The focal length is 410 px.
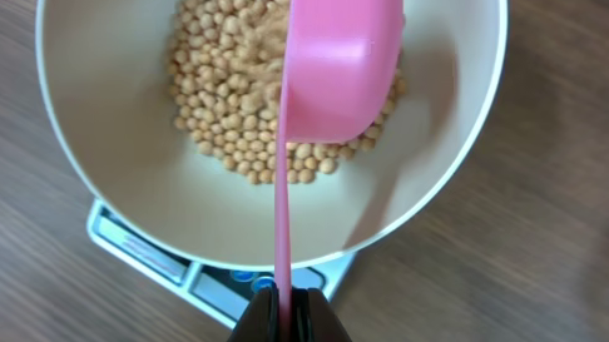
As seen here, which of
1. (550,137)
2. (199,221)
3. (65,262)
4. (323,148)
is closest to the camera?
(199,221)

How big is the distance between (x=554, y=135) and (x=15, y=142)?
33.6 centimetres

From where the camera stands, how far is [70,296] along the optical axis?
0.896ft

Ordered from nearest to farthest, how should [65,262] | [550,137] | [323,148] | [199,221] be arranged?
1. [199,221]
2. [323,148]
3. [550,137]
4. [65,262]

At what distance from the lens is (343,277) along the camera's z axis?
0.243 metres

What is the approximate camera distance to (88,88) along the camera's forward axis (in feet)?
0.551

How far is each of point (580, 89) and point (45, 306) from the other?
1.175 feet

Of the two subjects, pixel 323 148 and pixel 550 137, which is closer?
pixel 323 148

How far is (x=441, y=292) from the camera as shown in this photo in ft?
0.770

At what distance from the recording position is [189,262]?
9.45 inches

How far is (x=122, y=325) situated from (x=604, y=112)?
313 mm

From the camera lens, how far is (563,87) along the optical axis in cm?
21.7

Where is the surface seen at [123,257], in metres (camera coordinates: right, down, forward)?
(-0.112, 0.054, 0.249)

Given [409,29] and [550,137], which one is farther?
[550,137]

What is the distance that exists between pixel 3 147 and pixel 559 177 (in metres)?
0.350

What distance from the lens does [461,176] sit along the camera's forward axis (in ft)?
0.747

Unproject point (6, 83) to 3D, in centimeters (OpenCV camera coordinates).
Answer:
(-20.5, -6.0, 26.8)

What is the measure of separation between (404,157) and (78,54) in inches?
5.58

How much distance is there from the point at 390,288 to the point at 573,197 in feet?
0.360

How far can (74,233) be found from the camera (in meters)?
0.269

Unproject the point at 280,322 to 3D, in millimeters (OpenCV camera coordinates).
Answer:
(-5, 30, 82)

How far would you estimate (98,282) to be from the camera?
26.9 centimetres

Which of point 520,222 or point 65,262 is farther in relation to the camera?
point 65,262
